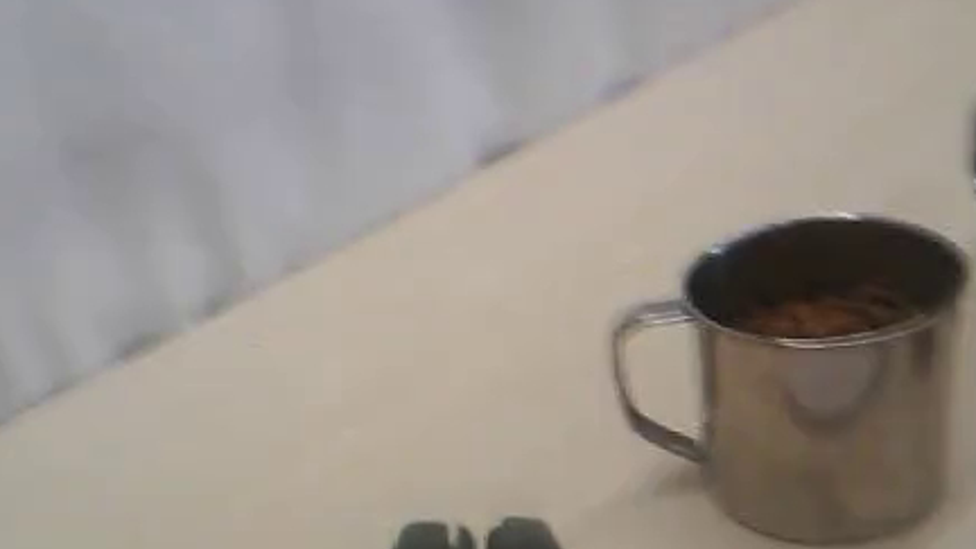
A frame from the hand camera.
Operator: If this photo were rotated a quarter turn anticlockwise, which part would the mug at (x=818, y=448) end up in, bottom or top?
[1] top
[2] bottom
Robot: [1] top
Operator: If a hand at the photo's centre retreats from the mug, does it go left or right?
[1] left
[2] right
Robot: [1] left
